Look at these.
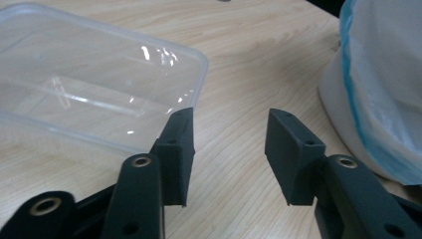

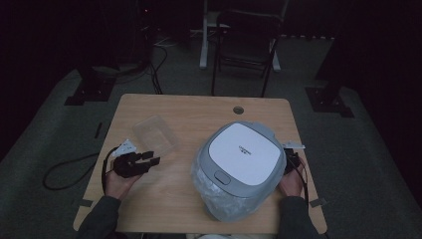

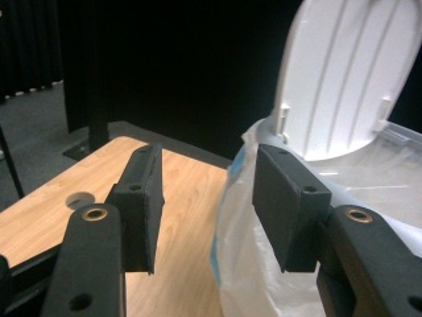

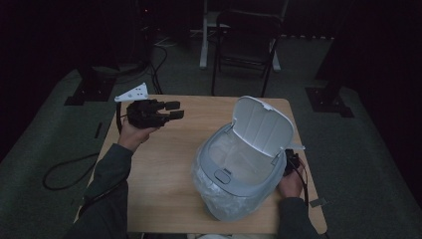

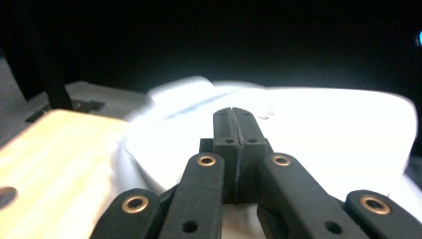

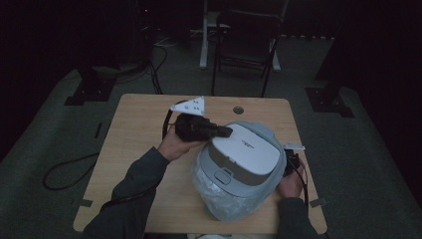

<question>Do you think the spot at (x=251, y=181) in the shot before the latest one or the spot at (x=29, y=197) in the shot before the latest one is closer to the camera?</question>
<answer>the spot at (x=251, y=181) in the shot before the latest one</answer>
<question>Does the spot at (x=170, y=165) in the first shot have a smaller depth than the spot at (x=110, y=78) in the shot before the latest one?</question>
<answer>yes</answer>
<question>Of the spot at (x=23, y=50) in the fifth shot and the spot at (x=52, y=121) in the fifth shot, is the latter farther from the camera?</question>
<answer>no</answer>
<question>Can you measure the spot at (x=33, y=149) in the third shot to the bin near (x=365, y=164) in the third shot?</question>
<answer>about 1.714 m</answer>
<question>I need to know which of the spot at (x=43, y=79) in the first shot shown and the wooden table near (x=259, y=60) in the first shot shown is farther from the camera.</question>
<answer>the wooden table near (x=259, y=60) in the first shot shown</answer>
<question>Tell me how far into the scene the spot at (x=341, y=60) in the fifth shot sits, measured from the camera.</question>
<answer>about 1.101 m</answer>
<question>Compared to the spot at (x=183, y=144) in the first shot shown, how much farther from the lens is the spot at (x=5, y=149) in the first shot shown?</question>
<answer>about 0.086 m</answer>
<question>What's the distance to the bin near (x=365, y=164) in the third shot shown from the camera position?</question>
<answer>about 0.316 m</answer>
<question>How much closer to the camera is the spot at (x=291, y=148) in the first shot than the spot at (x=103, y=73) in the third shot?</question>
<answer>1.352 m</answer>
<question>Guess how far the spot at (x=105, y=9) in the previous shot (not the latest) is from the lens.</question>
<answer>about 1.174 m</answer>
